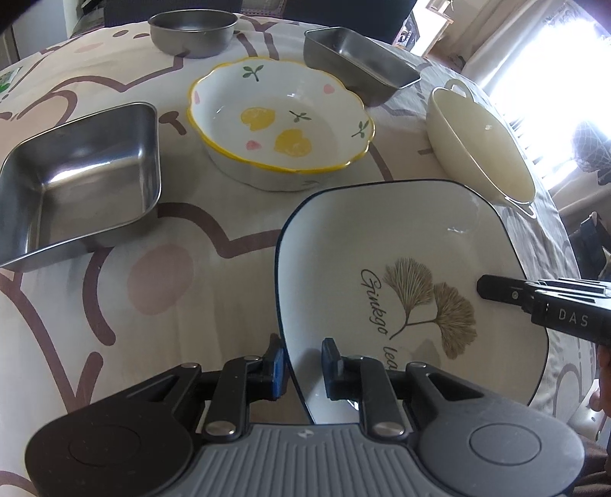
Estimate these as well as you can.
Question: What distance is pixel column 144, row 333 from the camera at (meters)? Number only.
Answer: 0.152

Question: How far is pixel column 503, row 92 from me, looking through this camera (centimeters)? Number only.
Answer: 176.5

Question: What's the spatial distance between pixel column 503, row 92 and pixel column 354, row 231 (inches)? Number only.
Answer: 117.9

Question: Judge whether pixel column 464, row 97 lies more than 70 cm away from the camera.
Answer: Nope.

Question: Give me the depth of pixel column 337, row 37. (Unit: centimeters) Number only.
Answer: 28.2

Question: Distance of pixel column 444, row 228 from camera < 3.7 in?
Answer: Nope.

